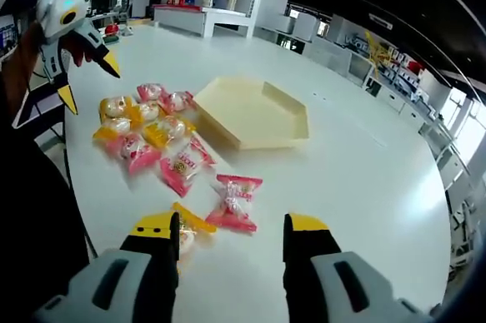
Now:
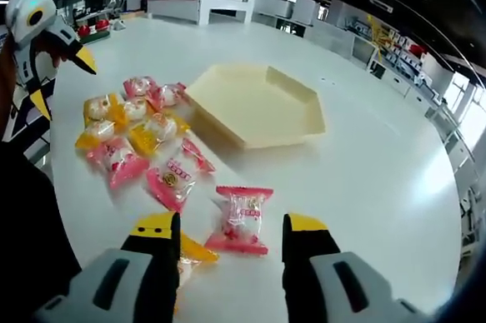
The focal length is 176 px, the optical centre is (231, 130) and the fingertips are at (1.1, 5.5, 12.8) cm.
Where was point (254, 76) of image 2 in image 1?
[251, 89]
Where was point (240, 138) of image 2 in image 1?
[237, 139]
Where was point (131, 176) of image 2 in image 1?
[146, 163]
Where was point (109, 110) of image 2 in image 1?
[125, 109]
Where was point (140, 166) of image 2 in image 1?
[153, 157]
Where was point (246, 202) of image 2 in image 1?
[240, 187]
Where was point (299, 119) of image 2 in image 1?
[288, 127]
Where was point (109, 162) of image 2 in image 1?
[128, 151]
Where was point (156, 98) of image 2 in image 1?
[167, 103]
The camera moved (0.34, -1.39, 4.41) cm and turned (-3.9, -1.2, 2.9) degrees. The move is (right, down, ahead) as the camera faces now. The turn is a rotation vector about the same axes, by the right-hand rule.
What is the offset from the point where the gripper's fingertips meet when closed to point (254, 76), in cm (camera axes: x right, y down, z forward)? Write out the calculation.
In image 1: (251, 89)
Lens distortion: small
With the camera's turn undone = (251, 89) rotated by (3.9, 1.2, -2.9) degrees = (253, 75)
Shift in x = 253 - 254 = -1 px, too small to triangulate
Depth by eye ≈ 32.9 cm
Right of the camera ≈ 4.6 cm
Down from the camera ≈ -10.7 cm
From the fingertips = (right, down, depth) - fingertips = (4.6, -10.7, 32.9) - (1.1, 5.5, 12.8) = (3.5, -16.2, 20.1) cm
Is that point where the fingertips would close? no
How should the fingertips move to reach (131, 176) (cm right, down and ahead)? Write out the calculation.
In image 1: (146, 163)
Lens distortion: too large to triangulate
Depth by eye ≈ 14.9 cm
Right of the camera ≈ -9.8 cm
Down from the camera ≈ 4.5 cm
From the fingertips = (right, down, depth) - fingertips = (-9.8, 4.5, 14.9) - (1.1, 5.5, 12.8) = (-10.9, -1.0, 2.1) cm
Is that point where the fingertips would close? no
